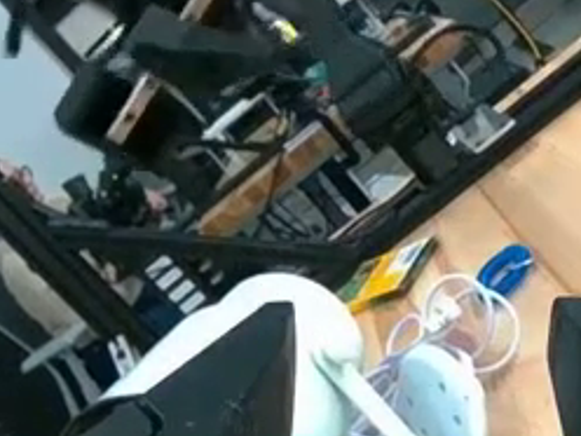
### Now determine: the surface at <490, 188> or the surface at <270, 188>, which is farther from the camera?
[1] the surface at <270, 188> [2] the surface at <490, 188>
[1] the surface at <270, 188>

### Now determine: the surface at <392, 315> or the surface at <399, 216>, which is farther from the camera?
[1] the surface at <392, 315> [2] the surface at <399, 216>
[2] the surface at <399, 216>

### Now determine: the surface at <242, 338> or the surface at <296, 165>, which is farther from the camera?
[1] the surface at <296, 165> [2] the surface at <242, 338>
[1] the surface at <296, 165>

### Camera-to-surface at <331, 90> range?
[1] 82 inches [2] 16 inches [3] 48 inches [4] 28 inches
[4] 28 inches

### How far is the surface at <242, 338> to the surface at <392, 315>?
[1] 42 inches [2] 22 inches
[2] 22 inches

